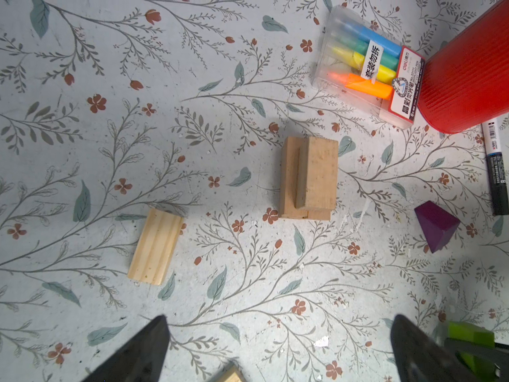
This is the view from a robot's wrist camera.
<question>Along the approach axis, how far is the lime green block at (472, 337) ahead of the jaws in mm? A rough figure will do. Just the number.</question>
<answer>91</answer>
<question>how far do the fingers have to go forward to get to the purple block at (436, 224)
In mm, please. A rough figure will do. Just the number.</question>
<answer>164</answer>
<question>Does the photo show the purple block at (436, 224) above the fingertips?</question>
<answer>yes</answer>
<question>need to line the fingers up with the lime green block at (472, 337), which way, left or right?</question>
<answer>right</answer>
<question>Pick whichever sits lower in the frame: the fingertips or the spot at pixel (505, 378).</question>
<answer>the spot at pixel (505, 378)</answer>
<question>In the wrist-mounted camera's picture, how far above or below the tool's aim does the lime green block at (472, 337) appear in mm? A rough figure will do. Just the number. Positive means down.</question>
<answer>+144</answer>
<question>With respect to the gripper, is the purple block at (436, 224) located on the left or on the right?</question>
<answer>right</answer>
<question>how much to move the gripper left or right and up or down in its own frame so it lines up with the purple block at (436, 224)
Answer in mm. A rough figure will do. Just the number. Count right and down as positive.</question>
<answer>(+189, +56)</answer>
